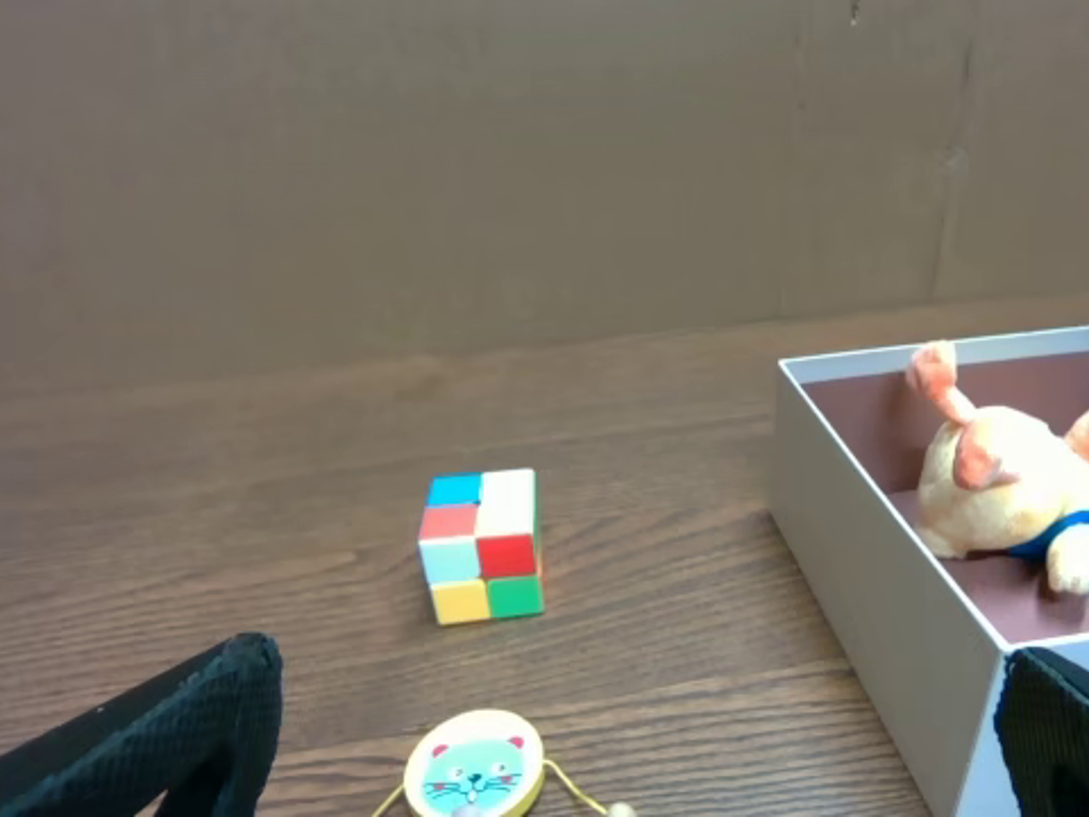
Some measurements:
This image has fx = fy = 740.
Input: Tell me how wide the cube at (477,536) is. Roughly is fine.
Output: 2 inches.
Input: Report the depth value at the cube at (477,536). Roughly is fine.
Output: 12 inches.
